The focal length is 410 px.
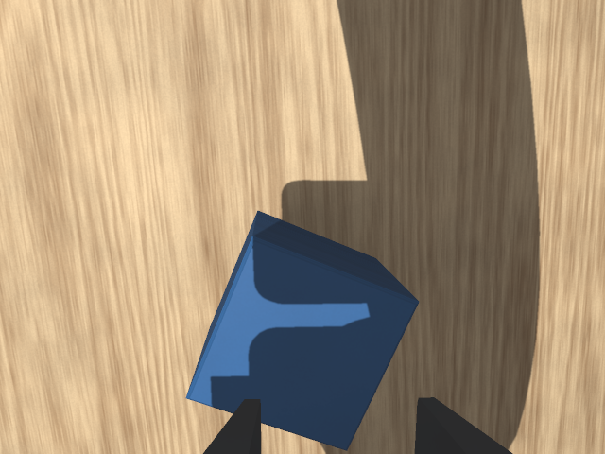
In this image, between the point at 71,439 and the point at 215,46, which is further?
the point at 71,439

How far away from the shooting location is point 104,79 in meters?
0.177

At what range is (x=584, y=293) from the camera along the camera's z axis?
0.701ft

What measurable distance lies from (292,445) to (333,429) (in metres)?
0.083

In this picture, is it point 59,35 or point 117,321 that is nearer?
point 59,35

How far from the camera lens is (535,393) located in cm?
22.2

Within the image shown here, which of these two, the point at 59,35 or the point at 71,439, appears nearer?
the point at 59,35

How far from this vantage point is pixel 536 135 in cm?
19.6

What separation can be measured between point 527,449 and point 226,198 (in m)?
0.214

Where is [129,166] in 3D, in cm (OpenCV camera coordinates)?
(-7.8, -2.7, 18.4)

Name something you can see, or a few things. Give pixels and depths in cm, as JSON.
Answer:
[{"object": "block", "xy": [302, 333], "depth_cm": 13.9}]

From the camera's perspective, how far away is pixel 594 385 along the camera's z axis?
0.224 meters

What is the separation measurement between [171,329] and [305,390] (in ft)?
0.282

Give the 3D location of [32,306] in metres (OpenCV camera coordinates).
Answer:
(-0.126, 0.037, 0.192)

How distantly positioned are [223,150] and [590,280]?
0.644ft

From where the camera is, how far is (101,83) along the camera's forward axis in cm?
17.7

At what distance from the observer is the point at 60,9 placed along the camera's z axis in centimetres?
17.1

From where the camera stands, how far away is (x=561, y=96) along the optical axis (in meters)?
0.194
